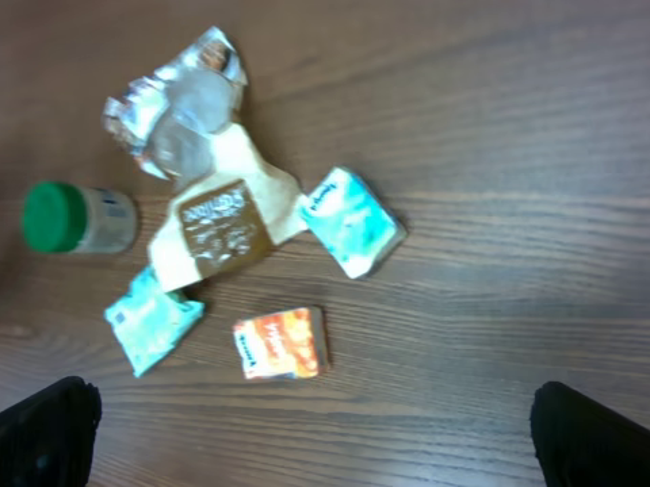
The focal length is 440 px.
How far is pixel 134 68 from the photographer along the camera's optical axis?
0.472m

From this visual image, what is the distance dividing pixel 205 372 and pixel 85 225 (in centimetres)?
17.7

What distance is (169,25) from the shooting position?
17.72 inches

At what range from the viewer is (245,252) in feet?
1.197

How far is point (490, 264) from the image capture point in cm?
30.9

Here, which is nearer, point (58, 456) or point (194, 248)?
point (58, 456)

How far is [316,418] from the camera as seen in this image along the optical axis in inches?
14.47

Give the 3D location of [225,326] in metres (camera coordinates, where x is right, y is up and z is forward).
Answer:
(-0.093, -0.078, 0.410)

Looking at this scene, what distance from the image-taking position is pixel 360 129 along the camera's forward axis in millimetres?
355

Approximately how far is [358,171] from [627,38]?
7.75 inches

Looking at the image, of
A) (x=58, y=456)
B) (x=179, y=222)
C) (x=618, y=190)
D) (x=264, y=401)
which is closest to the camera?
(x=58, y=456)

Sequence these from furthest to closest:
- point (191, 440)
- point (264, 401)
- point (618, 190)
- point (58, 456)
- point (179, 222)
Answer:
point (191, 440)
point (264, 401)
point (179, 222)
point (618, 190)
point (58, 456)

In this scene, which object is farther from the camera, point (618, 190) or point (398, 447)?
point (398, 447)

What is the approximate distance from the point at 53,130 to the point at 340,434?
1.594ft

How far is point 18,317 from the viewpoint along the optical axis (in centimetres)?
55.7

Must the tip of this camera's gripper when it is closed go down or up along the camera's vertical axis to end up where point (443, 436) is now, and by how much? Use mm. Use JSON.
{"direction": "down", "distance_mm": 107}

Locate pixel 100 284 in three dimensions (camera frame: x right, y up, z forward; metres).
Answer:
(-0.250, -0.046, 0.488)

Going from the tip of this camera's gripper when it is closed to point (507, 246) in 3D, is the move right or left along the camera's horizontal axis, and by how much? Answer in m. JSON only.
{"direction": "right", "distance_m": 0.127}

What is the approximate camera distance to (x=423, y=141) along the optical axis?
0.332 metres

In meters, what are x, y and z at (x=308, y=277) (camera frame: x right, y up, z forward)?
(-0.014, -0.029, 0.373)

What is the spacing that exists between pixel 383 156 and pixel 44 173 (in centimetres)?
43.9

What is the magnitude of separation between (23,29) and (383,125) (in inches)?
20.72

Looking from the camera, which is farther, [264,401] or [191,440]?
[191,440]

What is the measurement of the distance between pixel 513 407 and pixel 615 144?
18.6 centimetres

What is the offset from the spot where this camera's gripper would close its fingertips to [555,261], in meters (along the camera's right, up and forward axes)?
(0.154, 0.022, 0.196)

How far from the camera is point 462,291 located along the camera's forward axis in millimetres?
317

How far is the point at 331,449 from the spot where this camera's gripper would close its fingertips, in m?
0.298
